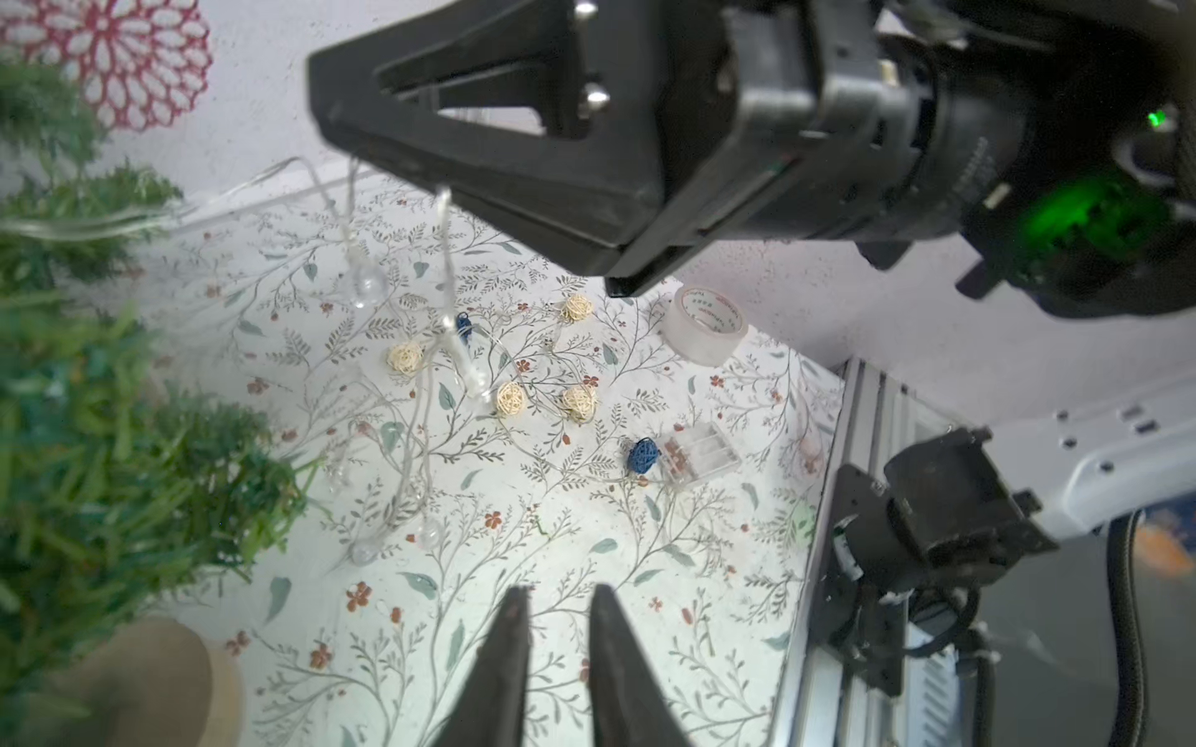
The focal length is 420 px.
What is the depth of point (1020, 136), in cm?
11.1
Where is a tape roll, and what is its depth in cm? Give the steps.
Pixel: (712, 335)
Edge pixels: (671, 303), (735, 349)
Apparent size = √((735 - 671)² + (349 - 303)²) = 79 px
True size ≈ 9.2 cm
Distance = focal length · true size / apparent size = 420 · 9.2 / 79 = 48.9 cm
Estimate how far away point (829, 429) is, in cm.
49.6
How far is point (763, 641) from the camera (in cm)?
32.8
